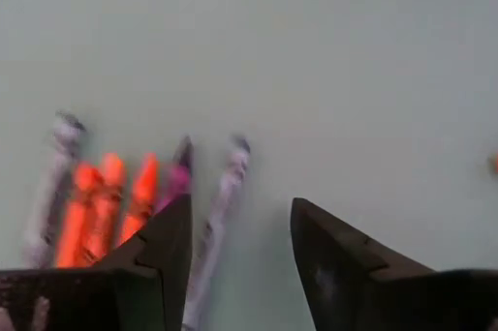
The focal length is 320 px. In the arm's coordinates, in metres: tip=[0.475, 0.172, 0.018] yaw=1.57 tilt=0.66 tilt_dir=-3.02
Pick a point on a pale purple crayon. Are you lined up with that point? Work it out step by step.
Pale purple crayon: pixel (220, 205)
Spot straight below the gripper: (246, 216)
Error right in the picture ≈ -0.010 m
Error up in the picture ≈ 0.004 m
Picture right, in the arm's axes = (cos(yaw), sin(yaw)) = (cos(1.57), sin(1.57)) = (0.001, 1.000)
Picture up, in the arm's axes = (-sin(yaw), cos(yaw)) = (-1.000, 0.001)
Move = error right × picture right + error up × picture up = -0.010 × (0.001, 1.000) + 0.004 × (-1.000, 0.001) = (-0.004, -0.010) m
New position = tip + move = (0.475, 0.172) + (-0.004, -0.010) = (0.471, 0.162) m
Distance to move = √((-0.004)² + (-0.010)²) = 0.011 m
Lined up (within 0.02 m)? 0.011 < 0.02, so yes
